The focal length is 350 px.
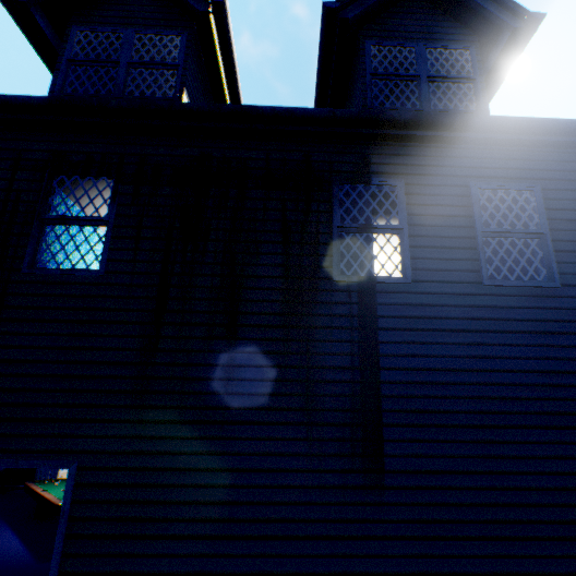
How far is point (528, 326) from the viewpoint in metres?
4.36

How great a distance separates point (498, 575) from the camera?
135 inches

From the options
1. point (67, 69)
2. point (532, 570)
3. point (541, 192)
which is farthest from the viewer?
point (67, 69)

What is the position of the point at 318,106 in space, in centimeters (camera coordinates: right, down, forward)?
(63, -366, 736)

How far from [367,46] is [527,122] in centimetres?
304

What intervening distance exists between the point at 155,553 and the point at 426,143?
632 centimetres

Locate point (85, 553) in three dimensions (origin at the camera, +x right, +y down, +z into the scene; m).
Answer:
(-2.11, 2.79, 3.57)

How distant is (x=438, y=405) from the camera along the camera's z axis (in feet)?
13.3

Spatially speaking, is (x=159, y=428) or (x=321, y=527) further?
(x=159, y=428)

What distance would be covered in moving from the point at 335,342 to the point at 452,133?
11.8ft

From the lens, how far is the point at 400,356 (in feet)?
13.9

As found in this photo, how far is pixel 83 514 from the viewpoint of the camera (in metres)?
3.69

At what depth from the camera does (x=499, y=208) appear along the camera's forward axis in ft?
17.8

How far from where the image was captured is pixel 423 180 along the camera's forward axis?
16.8ft

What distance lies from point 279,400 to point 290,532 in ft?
4.56

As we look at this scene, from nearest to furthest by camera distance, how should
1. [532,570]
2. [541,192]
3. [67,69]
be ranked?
[532,570] → [541,192] → [67,69]

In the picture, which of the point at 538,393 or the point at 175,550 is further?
the point at 538,393

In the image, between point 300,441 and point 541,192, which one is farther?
point 541,192

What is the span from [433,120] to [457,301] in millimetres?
2571

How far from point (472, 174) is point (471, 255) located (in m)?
1.34

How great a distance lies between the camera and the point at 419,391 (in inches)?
161

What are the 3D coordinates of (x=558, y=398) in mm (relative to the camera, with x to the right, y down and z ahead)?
(3318, 1367, 4053)

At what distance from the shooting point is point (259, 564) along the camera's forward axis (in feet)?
11.5
